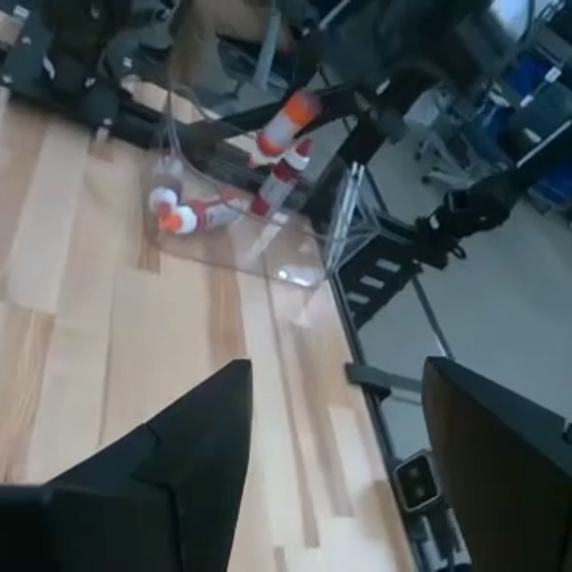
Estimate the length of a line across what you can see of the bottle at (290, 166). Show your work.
True size ≈ 11.8 cm
Opposite edges: (259, 215), (309, 139)
Size in pixels = sqrt((309 - 259)^2 + (215 - 139)^2) = 91 px
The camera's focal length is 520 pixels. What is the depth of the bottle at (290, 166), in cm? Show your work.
Depth = focal length * true size / size in pixels = 520 * 11.8 / 91 = 67.4 cm
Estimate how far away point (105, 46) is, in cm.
56.0
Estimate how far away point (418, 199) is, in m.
3.797
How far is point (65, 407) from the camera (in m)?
0.367
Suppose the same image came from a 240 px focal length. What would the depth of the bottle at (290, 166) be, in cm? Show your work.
Depth = focal length * true size / size in pixels = 240 * 11.8 / 91 = 31.1 cm
